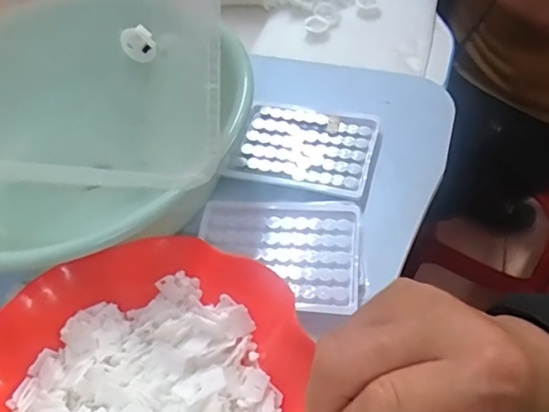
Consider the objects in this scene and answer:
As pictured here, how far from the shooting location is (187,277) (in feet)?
1.198

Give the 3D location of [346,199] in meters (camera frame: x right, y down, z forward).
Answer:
(0.061, -0.005, 0.435)

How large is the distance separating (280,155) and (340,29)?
0.920ft

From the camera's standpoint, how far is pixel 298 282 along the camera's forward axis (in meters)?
0.394

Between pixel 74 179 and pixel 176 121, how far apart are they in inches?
6.87

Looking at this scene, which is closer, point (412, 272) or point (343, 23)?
point (343, 23)

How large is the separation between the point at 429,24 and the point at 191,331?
50.4 centimetres

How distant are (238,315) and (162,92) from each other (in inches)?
9.17

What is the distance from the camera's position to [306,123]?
1.598 ft

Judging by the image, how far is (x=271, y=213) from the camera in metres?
0.431

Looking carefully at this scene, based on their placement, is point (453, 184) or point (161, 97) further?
point (453, 184)

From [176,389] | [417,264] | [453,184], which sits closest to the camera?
[176,389]

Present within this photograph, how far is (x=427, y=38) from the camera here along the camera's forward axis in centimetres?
64.0

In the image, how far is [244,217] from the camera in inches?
16.98

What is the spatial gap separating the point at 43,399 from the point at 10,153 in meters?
0.227

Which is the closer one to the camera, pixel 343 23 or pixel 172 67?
pixel 172 67

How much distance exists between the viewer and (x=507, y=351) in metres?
0.172

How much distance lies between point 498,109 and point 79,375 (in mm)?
602

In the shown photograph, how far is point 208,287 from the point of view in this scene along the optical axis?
0.362 metres

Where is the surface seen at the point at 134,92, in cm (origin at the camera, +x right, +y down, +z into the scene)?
(-12.8, -10.4, 47.9)

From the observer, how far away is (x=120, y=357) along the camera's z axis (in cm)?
34.9

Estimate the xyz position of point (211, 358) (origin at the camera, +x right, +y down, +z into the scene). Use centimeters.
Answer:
(-4.3, 10.3, 35.4)

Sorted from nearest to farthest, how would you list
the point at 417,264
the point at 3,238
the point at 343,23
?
the point at 3,238
the point at 343,23
the point at 417,264
